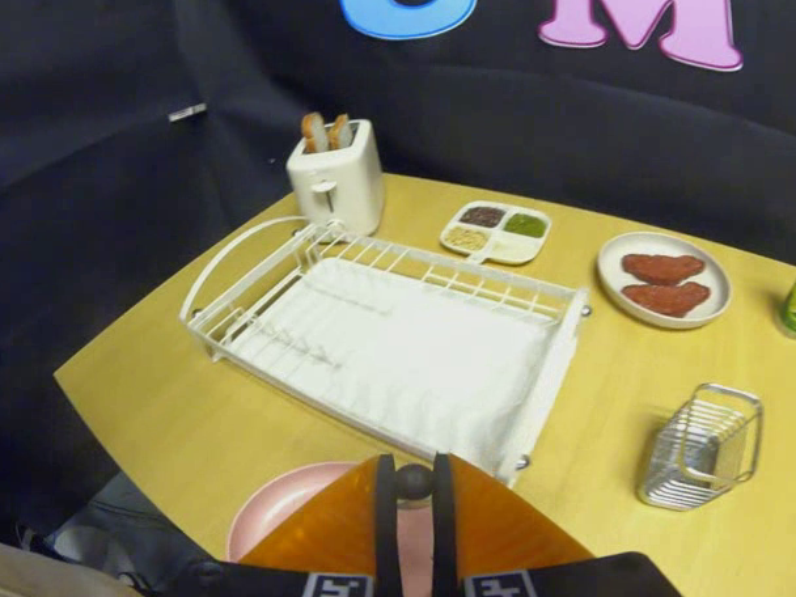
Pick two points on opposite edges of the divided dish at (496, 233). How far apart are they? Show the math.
Actual size ≈ 16.1 cm
Edge pixels: (444, 228), (547, 238)
Size in pixels = √((547 - 444)² + (238 - 228)²) = 103 px
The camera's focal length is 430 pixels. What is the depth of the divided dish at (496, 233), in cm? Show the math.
Depth = focal length · actual size / size in pixels = 430 · 16.1 / 103 = 67.2 cm
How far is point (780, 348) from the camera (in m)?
0.411
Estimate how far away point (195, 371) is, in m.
0.494
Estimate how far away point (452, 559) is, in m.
0.078
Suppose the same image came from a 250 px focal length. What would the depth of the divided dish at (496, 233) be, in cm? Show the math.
Depth = focal length · actual size / size in pixels = 250 · 16.1 / 103 = 39.1 cm
